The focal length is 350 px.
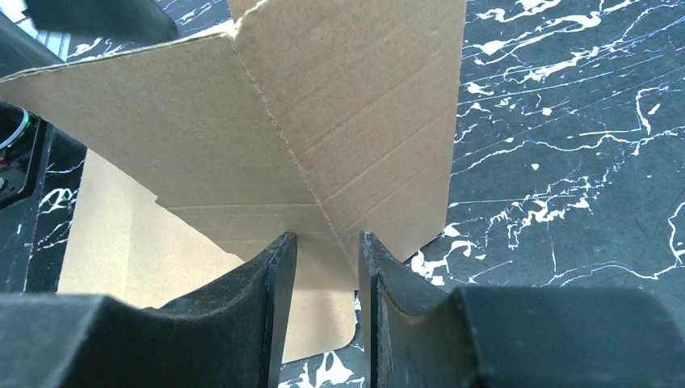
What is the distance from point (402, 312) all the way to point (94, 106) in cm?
8.6

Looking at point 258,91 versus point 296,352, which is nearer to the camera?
point 258,91

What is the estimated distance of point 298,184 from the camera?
0.112m

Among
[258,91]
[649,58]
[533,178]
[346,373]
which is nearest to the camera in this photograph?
[258,91]

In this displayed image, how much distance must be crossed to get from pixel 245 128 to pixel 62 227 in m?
0.332

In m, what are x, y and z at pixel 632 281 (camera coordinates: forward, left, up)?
(0.191, -0.159, -0.046)

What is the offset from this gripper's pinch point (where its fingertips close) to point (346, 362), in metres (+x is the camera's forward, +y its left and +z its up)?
(0.058, -0.010, -0.080)

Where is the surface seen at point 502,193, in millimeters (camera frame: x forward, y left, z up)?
(233, -106, 3)

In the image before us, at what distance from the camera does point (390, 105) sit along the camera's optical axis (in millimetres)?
110

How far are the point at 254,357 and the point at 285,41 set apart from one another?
0.258ft

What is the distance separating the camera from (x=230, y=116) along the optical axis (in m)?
0.085

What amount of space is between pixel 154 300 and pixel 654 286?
12.51 inches

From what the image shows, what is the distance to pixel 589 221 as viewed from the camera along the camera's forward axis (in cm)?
21.1

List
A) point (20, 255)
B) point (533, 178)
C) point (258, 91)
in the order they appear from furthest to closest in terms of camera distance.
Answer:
point (20, 255) > point (533, 178) > point (258, 91)

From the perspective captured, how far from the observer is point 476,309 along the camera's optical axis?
1.53 inches

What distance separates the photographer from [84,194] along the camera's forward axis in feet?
1.084

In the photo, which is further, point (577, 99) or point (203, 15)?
point (203, 15)

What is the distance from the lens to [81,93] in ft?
0.263

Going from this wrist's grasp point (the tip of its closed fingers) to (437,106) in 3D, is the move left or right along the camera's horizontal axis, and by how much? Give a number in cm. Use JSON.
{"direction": "right", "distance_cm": 4.1}

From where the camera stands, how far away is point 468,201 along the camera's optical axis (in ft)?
0.773

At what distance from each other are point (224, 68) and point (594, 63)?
0.973ft

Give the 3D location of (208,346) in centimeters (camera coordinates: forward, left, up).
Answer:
(6.1, 2.4, -2.6)

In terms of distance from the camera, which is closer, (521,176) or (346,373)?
(346,373)

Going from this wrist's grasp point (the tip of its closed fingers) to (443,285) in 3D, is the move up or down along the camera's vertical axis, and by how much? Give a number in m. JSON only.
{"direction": "down", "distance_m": 0.036}

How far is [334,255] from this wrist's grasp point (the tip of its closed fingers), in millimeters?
21

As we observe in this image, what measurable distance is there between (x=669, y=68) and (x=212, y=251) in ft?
1.169

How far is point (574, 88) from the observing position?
0.843 feet
